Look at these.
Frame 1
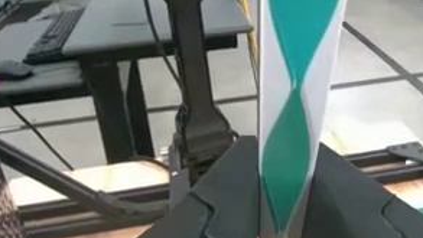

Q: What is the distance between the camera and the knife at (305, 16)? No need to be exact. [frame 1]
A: about 0.07 m
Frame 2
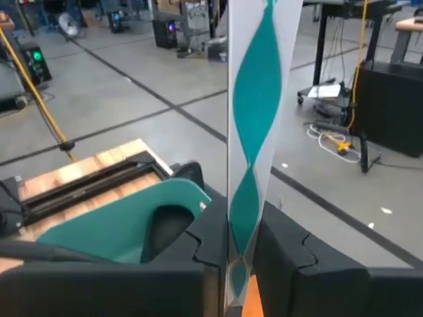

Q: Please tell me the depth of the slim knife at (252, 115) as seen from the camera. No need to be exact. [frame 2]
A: about 0.07 m
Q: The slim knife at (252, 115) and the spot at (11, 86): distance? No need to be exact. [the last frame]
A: about 1.14 m
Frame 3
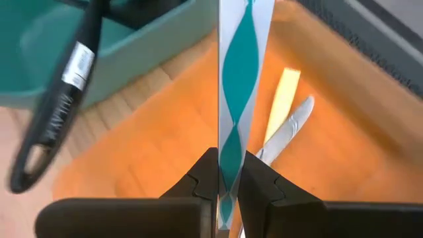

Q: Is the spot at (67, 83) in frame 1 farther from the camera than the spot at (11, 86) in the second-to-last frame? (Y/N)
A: Y
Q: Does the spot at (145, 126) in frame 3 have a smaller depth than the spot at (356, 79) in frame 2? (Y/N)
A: Y
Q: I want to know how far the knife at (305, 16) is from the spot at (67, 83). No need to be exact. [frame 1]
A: about 1.14 m
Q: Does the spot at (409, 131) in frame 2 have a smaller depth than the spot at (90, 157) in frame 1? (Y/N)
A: Y
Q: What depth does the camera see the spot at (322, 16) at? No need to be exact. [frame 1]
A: about 0.07 m
